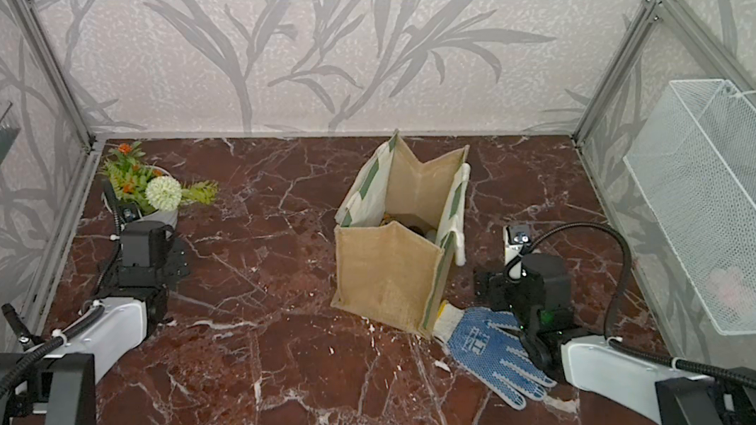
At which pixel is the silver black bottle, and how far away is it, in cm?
(25, 338), 74.5 cm
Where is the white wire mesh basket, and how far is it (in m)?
(734, 240), 0.807 m
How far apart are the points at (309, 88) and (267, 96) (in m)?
0.099
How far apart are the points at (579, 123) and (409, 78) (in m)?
0.436
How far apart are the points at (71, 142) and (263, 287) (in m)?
0.614
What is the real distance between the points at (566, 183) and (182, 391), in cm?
89.4
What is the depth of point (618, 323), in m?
0.935
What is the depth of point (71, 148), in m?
1.231
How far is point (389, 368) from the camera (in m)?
0.887
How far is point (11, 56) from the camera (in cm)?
99.2
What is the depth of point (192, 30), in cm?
105.6
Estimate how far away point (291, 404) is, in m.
0.848
